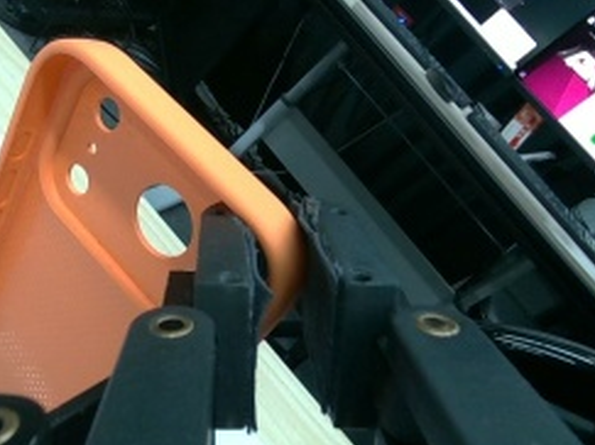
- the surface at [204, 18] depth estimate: 166.1 centimetres.
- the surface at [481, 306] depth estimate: 158.0 centimetres.
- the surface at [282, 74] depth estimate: 166.3 centimetres.
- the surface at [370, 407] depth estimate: 8.0 centimetres.
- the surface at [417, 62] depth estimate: 123.6 centimetres.
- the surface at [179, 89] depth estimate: 164.4 centimetres.
